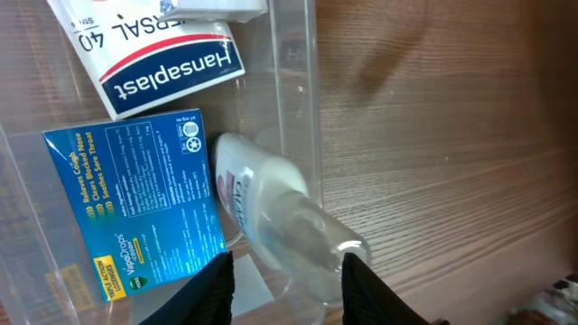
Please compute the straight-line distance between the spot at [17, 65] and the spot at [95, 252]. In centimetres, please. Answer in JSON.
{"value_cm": 11.5}

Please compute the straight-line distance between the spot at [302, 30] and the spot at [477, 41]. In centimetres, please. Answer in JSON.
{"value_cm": 20.4}

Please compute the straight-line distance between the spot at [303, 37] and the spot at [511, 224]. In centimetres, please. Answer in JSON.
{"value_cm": 41.3}

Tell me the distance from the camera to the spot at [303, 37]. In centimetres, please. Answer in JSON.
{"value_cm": 22.8}

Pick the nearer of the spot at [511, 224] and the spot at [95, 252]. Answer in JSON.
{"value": "spot at [95, 252]"}

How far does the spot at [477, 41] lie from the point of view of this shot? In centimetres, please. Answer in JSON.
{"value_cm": 30.4}

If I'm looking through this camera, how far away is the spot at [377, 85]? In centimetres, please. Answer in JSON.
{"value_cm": 26.6}

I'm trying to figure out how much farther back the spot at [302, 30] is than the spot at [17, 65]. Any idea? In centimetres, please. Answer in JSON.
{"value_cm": 6.2}

